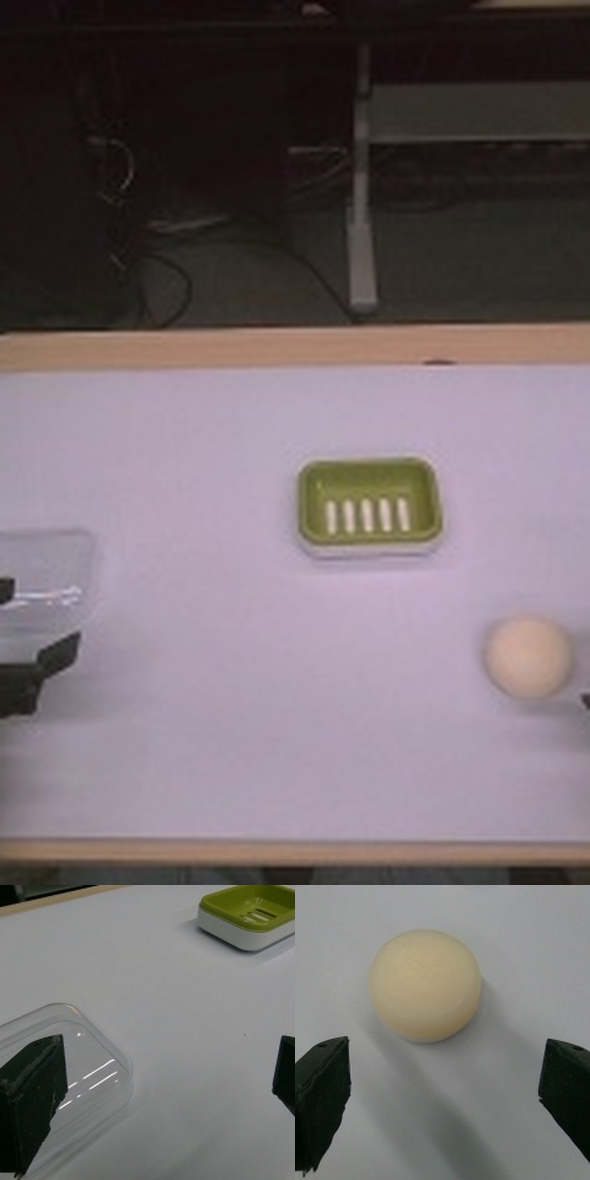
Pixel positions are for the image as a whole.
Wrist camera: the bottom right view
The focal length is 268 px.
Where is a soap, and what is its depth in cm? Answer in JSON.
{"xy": [425, 985], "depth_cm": 14.9}
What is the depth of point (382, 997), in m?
0.15
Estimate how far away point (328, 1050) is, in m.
0.09
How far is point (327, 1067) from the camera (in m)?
0.08
